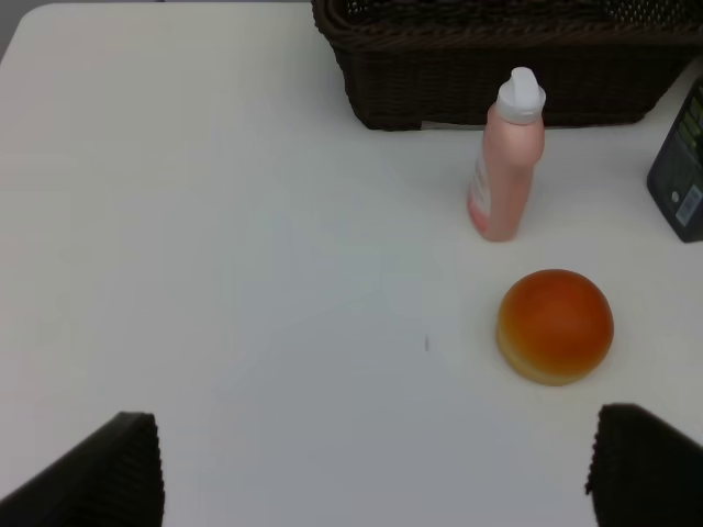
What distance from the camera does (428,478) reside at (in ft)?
1.25

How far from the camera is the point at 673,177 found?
47.0 centimetres

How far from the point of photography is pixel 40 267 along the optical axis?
46.3 centimetres

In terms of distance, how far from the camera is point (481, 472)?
0.38 metres

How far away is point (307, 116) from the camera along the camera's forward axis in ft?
1.81

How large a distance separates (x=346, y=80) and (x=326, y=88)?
75 mm

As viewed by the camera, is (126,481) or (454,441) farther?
(454,441)

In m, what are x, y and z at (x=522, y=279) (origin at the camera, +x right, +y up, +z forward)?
(0.108, -0.012, 0.419)

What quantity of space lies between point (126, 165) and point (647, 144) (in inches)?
16.15

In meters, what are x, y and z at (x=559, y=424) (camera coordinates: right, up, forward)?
(0.125, -0.098, 0.402)

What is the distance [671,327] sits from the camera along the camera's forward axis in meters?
0.44

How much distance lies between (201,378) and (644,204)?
0.34 m

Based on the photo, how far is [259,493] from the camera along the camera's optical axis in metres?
0.38

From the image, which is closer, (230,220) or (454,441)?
(454,441)

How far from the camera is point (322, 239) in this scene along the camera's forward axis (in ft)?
1.57

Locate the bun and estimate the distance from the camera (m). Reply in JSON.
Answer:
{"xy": [554, 326], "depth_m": 0.385}

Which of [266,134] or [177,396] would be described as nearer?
[177,396]

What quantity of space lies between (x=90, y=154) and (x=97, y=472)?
1.568 feet
